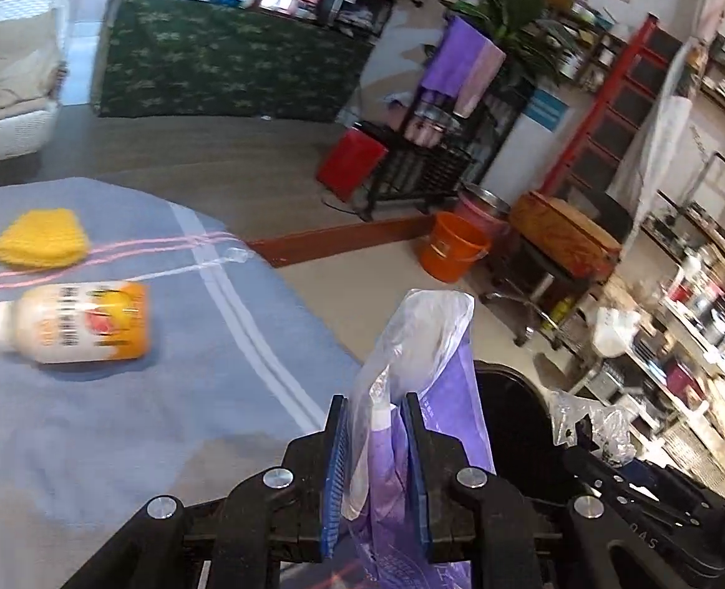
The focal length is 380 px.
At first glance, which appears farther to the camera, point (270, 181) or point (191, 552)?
point (270, 181)

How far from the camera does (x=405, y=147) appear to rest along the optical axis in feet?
5.215

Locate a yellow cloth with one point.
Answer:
(38, 239)

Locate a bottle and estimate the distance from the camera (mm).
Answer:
(75,321), 230 mm

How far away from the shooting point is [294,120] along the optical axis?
2555mm

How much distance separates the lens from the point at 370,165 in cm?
169.3

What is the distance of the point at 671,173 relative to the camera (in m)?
1.516

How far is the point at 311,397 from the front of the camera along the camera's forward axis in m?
0.291

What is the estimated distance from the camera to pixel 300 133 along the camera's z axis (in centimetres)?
235.9

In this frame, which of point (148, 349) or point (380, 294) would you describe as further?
point (380, 294)

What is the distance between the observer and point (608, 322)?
1.296m

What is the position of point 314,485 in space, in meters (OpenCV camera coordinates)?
(-0.012, 0.044, 0.081)

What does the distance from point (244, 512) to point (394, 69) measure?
302.0 centimetres

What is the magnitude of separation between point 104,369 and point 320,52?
2695 millimetres

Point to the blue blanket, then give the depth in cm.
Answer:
(62, 450), 17.7 cm

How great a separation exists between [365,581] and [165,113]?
7.853 feet

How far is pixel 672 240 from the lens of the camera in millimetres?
1569

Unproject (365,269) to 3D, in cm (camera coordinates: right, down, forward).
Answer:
(1.2, -11.1, 168.7)

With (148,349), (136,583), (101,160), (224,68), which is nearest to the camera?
(136,583)

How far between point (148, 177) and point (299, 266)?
0.750 metres

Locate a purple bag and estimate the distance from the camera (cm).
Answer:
(462,410), 13.0 cm
